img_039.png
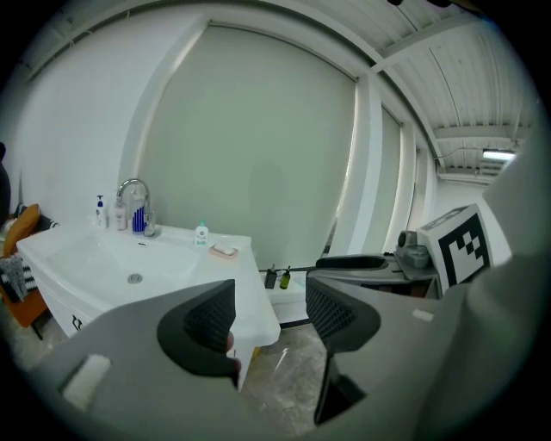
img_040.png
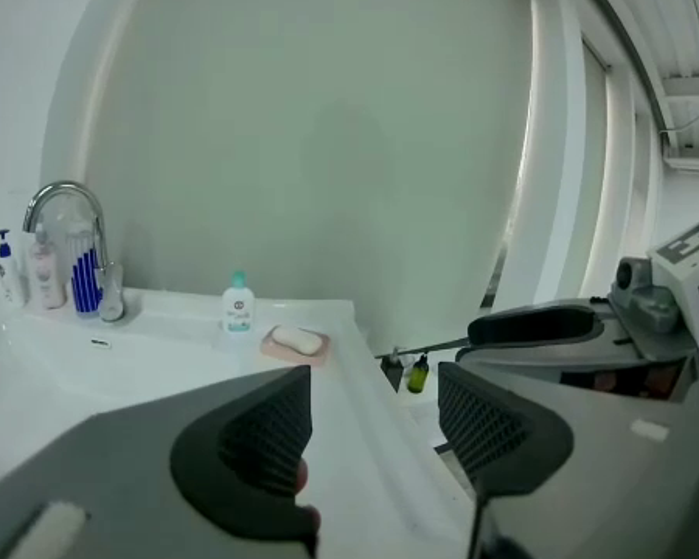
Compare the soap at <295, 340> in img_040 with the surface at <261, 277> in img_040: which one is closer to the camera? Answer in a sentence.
The soap at <295, 340> in img_040 is in front.
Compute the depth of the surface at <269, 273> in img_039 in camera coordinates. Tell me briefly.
84.0 centimeters.
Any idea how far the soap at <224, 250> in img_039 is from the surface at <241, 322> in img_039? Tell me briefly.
roughly 34.9 centimeters
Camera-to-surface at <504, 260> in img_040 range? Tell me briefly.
91.9 centimeters, roughly.
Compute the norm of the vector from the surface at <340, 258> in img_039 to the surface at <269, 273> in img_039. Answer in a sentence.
I'd say 75.3 centimeters.
